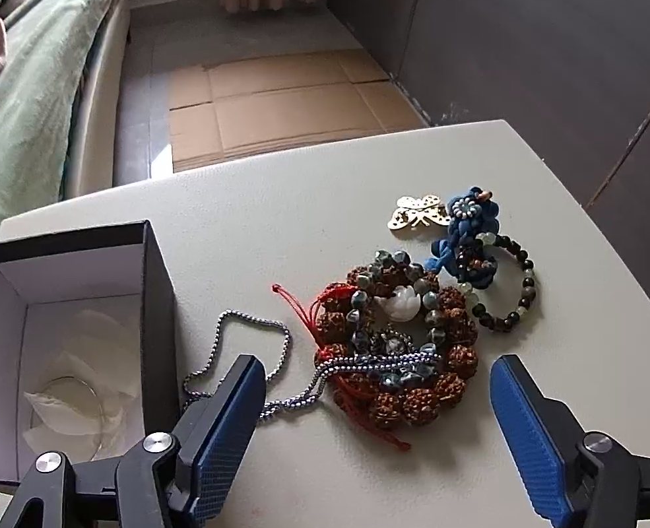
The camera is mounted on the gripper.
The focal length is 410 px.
[request] At what distance from the camera does pixel (507, 196) appear in centimetres? Answer in a sentence.
[reply] The depth is 27.8 centimetres.
[request] How far from pixel (74, 303) is pixel (328, 371) in centimetres? Answer in a sentence.
[reply] It's about 15.1 centimetres.
[request] Quick check: how far is pixel (601, 126) from pixel (507, 196) in centimetres? Tell me briefly.
[reply] Close to 45.2 centimetres.
[request] Estimate the camera's range to pixel (74, 303). Answer in centimetres. Tell me briefly.
[reply] Around 20.1 centimetres.
[request] More than 40 centimetres between the camera and pixel (328, 371)?
[reply] No.
[request] Next: depth of pixel (601, 126) minus depth of pixel (594, 294). Answer in centimetres. Tell me briefly.
[reply] by 30.5 centimetres
[request] Estimate depth: pixel (92, 80). Answer in centimetres. Tell me briefly.
[reply] 64.1 centimetres or so.
